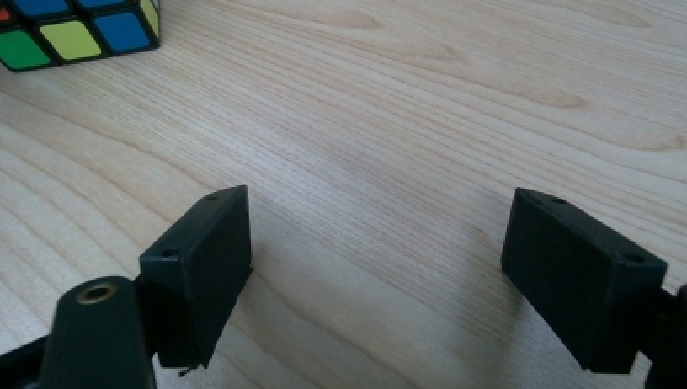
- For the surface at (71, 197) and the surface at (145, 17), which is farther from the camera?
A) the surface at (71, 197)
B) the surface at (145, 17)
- B
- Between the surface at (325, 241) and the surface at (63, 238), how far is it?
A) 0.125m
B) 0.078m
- B
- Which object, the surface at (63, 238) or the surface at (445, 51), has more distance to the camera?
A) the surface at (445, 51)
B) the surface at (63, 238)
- A
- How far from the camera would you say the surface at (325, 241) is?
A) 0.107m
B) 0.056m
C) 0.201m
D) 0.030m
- A
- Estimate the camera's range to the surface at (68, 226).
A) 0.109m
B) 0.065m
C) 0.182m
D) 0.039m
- A
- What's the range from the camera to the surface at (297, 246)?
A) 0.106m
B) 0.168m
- A
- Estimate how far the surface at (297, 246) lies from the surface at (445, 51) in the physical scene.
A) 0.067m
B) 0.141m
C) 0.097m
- C
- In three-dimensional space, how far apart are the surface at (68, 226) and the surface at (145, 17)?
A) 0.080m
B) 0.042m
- A
